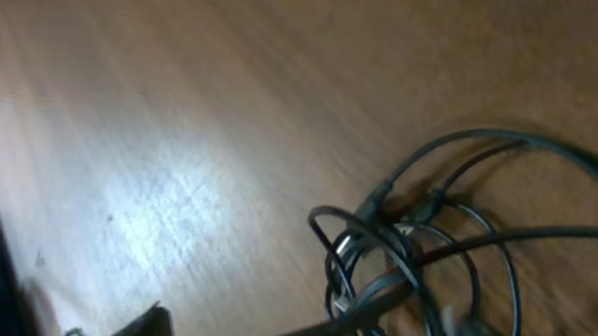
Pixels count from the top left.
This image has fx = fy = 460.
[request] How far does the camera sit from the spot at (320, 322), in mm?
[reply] The camera sees the spot at (320, 322) at a depth of 249mm.
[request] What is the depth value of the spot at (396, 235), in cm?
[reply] The spot at (396, 235) has a depth from the camera of 24.6cm.
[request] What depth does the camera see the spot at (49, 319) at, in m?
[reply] Measured from the camera, the spot at (49, 319) is 0.405m away.
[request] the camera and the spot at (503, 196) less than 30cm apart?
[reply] Yes.
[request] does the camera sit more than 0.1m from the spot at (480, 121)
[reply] Yes.
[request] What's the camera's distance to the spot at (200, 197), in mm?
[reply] The distance from the camera to the spot at (200, 197) is 341mm.
